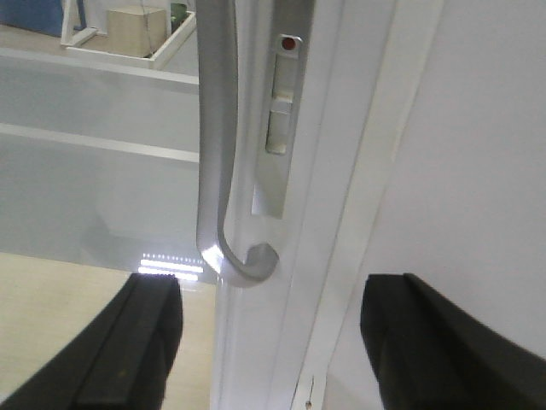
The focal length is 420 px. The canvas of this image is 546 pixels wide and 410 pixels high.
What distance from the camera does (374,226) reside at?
1.176ft

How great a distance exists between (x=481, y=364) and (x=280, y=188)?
0.275 meters

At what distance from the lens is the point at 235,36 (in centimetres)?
25.0

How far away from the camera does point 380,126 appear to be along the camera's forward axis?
11.97 inches

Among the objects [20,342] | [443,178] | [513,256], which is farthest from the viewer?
[20,342]

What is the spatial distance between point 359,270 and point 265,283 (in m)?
0.090

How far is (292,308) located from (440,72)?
0.870ft

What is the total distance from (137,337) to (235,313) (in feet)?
1.156

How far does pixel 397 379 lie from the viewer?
83mm

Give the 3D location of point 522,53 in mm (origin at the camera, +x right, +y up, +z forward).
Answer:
(160, 88, 271)

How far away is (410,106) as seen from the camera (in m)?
0.296

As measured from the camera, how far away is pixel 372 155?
318 millimetres

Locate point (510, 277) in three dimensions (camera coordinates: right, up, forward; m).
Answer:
(0.221, -0.079, 0.391)

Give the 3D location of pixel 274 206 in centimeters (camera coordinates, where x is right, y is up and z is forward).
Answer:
(0.2, -1.3, 35.3)

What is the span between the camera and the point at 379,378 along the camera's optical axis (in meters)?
0.099

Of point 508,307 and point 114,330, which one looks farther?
point 508,307

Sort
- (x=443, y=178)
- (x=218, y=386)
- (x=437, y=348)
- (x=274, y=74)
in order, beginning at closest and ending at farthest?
(x=437, y=348), (x=274, y=74), (x=443, y=178), (x=218, y=386)

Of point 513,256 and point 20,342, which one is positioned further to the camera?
point 20,342

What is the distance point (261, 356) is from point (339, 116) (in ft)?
0.970

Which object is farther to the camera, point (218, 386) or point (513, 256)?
point (218, 386)

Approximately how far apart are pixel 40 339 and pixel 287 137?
1104 mm

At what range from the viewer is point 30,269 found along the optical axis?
51.87 inches

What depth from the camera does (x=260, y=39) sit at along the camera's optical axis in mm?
271
